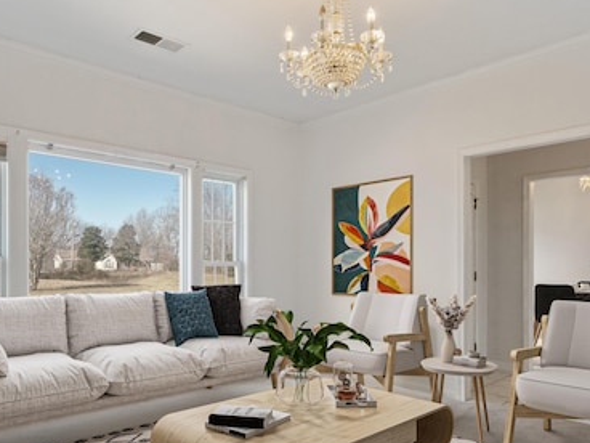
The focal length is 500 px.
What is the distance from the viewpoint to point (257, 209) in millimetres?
5482

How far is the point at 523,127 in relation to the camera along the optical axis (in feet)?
14.3

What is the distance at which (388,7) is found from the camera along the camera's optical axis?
3.43 m

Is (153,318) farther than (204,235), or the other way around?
(204,235)

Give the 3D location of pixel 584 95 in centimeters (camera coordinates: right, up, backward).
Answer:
(209, 90, -408)

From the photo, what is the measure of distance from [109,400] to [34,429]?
744 mm

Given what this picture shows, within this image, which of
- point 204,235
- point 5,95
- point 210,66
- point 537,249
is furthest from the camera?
point 537,249

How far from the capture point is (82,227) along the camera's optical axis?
4217mm

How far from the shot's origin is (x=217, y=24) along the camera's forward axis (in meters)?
3.54

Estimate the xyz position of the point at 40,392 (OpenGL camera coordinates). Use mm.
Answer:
(-1413, -947, -2568)

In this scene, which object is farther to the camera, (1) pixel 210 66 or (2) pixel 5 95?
(1) pixel 210 66

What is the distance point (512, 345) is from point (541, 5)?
3.53 metres

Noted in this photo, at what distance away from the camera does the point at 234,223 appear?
540 centimetres

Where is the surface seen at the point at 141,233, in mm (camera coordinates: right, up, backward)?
(-1464, -117, -4638)

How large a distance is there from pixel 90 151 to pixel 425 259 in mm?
3144

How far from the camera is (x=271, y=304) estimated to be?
14.1 feet

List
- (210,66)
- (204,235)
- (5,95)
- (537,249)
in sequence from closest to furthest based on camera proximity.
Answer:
(5,95), (210,66), (204,235), (537,249)

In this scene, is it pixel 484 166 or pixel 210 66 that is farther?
pixel 484 166

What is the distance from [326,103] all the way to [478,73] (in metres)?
1.43

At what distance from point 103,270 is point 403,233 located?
2828 mm

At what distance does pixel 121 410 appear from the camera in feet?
12.0

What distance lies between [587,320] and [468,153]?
1.80m

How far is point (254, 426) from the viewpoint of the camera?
1939mm
